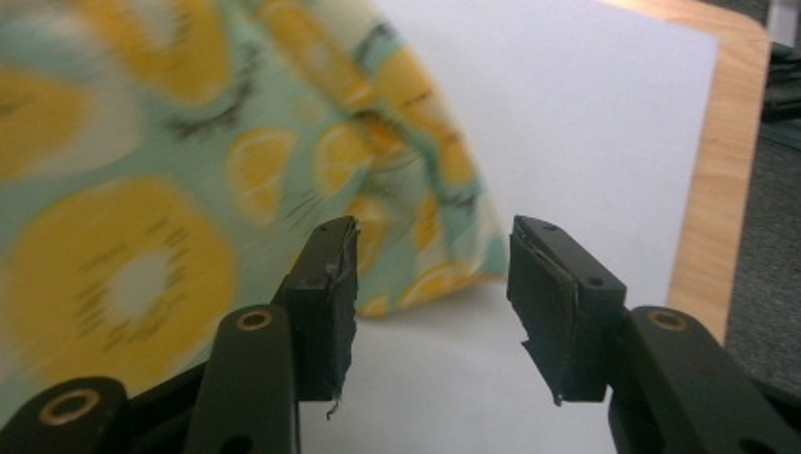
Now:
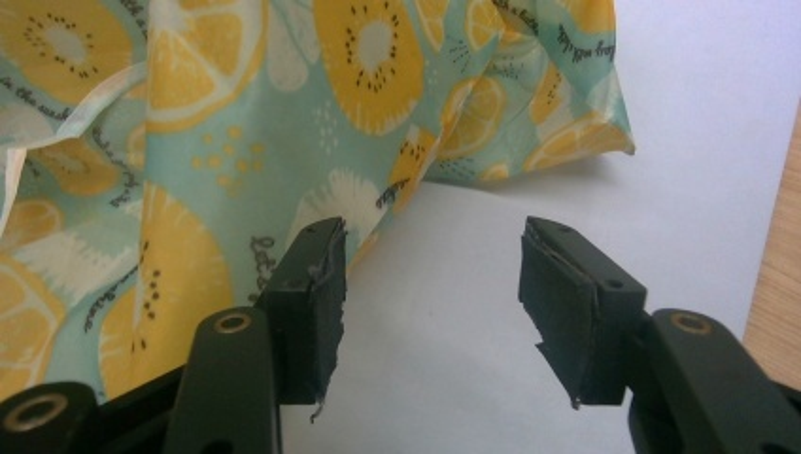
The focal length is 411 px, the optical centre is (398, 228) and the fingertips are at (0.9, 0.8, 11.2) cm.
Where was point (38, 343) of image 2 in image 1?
out of view
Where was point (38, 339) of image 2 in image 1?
out of view
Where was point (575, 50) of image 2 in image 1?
[441, 194]
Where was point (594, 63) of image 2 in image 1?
[456, 213]
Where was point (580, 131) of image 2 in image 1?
[450, 278]
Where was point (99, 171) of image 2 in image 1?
out of view
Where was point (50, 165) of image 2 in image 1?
out of view
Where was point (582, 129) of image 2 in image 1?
[451, 277]
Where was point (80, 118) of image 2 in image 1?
out of view
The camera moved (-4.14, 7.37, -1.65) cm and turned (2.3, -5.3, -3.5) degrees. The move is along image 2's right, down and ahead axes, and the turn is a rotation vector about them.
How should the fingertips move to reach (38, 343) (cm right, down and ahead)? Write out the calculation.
Same point in image 1: out of view, so can't triangulate
Depth by eye ≈ 18.3 cm
Right of the camera ≈ -16.2 cm
Down from the camera ≈ 5.2 cm
From the fingertips = (right, down, depth) − fingertips = (-16.2, 5.2, 18.3) − (0.9, 0.8, 11.2) = (-17.1, 4.4, 7.1) cm
Between the fingers? no
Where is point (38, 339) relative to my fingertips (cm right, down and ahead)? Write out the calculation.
Same point in image 1: out of view, so can't triangulate
Depth by eye ≈ 18.4 cm
Right of the camera ≈ -16.3 cm
Down from the camera ≈ 5.0 cm
From the fingertips = (right, down, depth) − fingertips = (-16.3, 5.0, 18.4) − (0.9, 0.8, 11.2) = (-17.2, 4.2, 7.2) cm
Between the fingers? no
